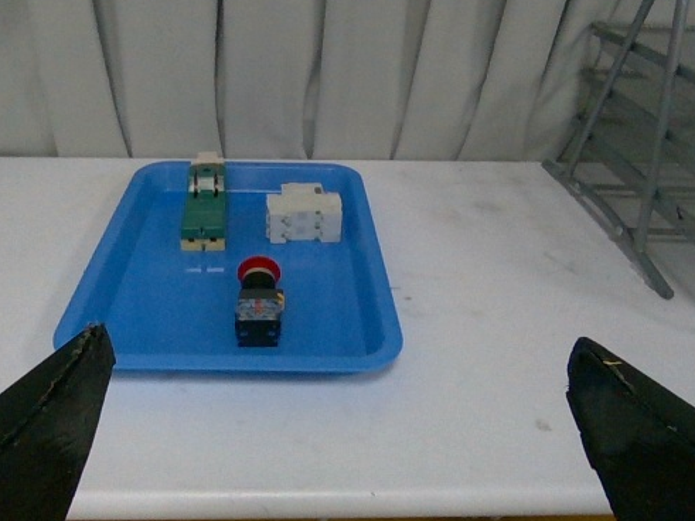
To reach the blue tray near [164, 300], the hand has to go left.
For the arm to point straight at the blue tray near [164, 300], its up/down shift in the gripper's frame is 257 mm down.
